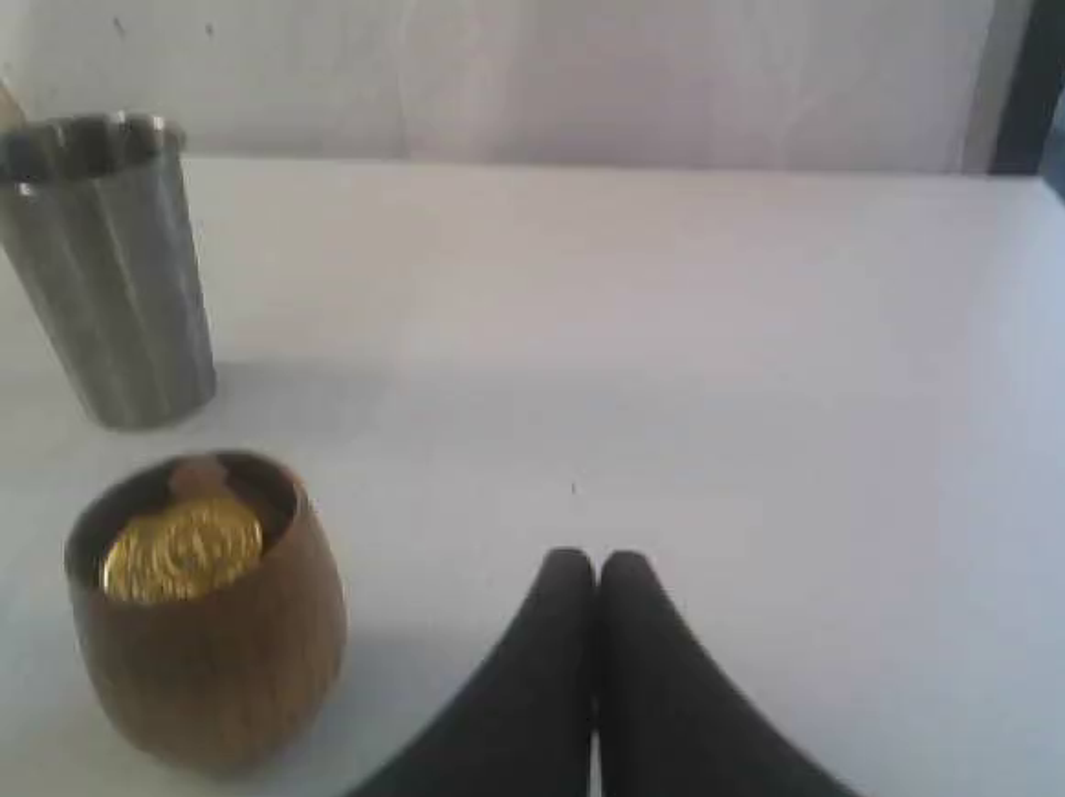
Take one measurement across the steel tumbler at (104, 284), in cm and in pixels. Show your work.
Actual span ≈ 14.5 cm
Edges: (81, 116), (124, 428)
Span in pixels = √((124 − 81)² + (428 − 116)²) = 315 px
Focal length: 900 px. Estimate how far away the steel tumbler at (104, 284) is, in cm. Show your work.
Distance = focal length × actual span ÷ span in pixels = 900 × 14.5 ÷ 315 = 41.4 cm
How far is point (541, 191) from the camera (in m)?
0.67
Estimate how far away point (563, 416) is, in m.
0.41
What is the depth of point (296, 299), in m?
0.54
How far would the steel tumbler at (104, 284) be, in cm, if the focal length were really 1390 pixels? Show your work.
Distance = focal length × actual span ÷ span in pixels = 1390 × 14.5 ÷ 315 = 64.0 cm
